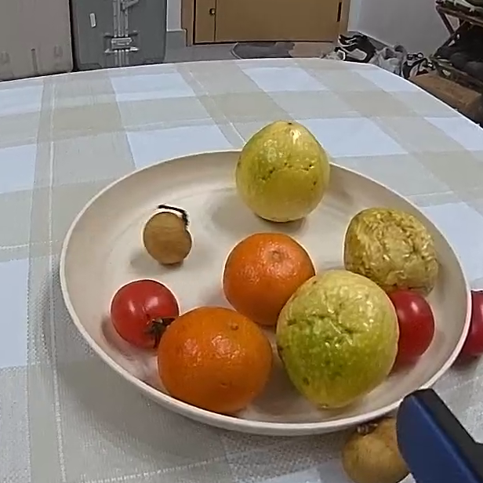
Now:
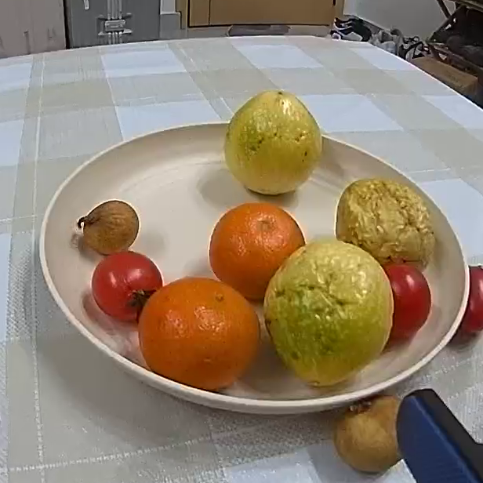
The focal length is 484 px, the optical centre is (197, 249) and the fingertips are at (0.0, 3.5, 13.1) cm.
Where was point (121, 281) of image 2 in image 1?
[140, 309]
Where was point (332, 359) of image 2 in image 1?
[341, 384]
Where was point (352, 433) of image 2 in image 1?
[359, 452]
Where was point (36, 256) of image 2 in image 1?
[55, 283]
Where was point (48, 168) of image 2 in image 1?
[62, 193]
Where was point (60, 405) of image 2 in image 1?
[80, 428]
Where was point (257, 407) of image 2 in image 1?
[270, 429]
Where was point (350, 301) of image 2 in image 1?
[358, 329]
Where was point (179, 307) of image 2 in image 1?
[196, 336]
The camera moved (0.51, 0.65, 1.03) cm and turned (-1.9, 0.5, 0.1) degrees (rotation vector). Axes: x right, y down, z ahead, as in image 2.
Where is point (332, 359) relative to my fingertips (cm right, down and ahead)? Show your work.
In image 1: (341, 384)
Lens distortion: too large to triangulate
Estimated depth ≈ 19.3 cm
Right of the camera ≈ 5.7 cm
Down from the camera ≈ 4.6 cm
Offset = (right, down, depth) - fingertips = (5.7, 4.6, 19.3) - (0.0, 3.5, 13.1) = (5.7, 1.1, 6.2) cm
If I closed now, would that point be between the fingertips? no
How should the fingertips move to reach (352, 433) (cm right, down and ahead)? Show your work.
In image 1: (359, 452)
Lens distortion: too large to triangulate
Estimated depth ≈ 17.9 cm
Right of the camera ≈ 6.3 cm
Down from the camera ≈ 7.5 cm
Offset = (right, down, depth) - fingertips = (6.3, 7.5, 17.9) - (0.0, 3.5, 13.1) = (6.3, 4.0, 4.8) cm
If I closed now, would that point be between the fingertips? no
